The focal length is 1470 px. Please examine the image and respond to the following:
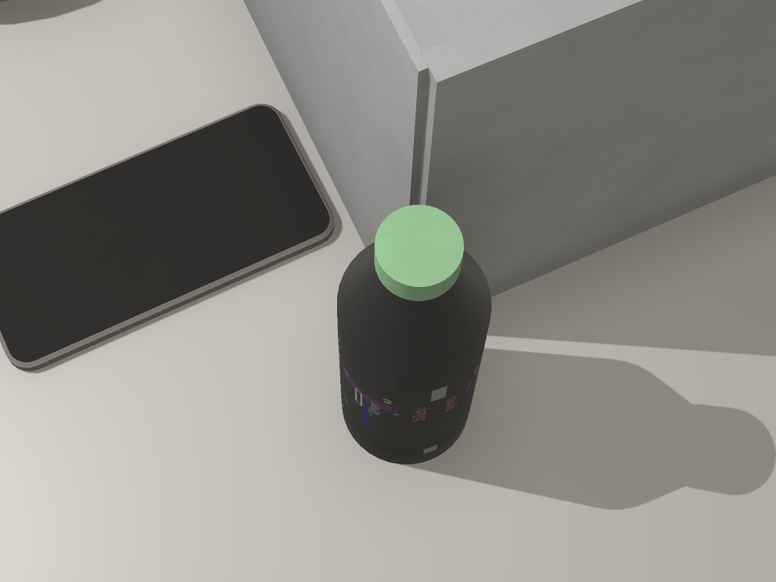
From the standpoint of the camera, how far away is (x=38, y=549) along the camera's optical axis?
0.633 metres

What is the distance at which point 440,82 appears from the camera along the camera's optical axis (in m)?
0.461

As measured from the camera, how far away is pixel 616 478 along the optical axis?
0.648 metres

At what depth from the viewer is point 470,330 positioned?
0.530 metres

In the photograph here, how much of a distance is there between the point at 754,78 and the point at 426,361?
177 millimetres

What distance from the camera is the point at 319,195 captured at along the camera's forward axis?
0.687 m

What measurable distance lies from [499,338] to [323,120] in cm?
12.7

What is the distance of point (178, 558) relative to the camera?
633 millimetres

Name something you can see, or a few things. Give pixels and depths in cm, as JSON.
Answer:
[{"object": "bottle", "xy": [411, 336], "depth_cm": 51.9}]

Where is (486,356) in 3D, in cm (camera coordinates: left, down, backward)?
(-4.5, 3.0, -66.8)

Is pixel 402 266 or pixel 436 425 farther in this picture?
pixel 436 425

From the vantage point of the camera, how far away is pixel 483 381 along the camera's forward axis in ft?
2.177

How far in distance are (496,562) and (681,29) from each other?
0.249m

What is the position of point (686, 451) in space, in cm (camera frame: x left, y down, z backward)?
(-13.2, 7.1, -65.3)

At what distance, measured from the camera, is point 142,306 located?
2.184 feet

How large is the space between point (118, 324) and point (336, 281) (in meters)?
0.101

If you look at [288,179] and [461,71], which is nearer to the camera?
[461,71]

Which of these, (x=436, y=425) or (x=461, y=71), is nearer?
(x=461, y=71)
